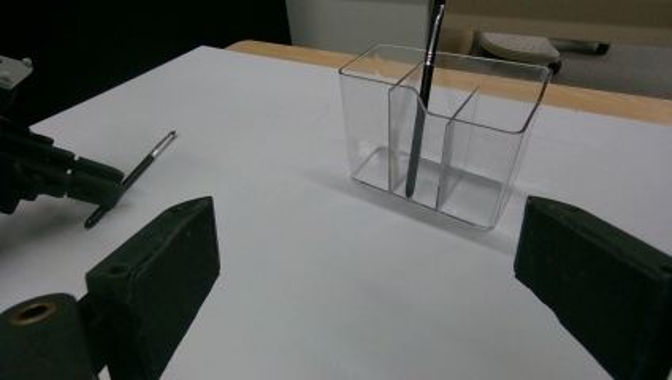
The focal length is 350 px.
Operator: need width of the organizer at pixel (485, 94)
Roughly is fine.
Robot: 125 millimetres or so.
